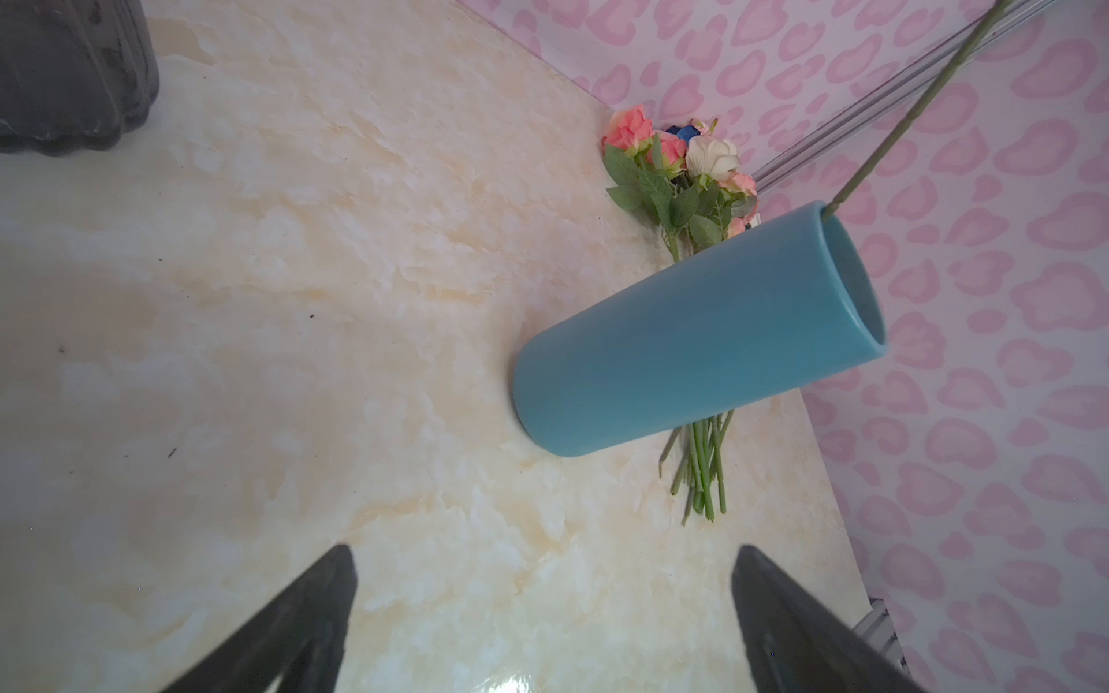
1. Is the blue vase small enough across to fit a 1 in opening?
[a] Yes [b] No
b
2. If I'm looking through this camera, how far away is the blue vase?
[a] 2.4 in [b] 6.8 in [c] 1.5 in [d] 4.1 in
b
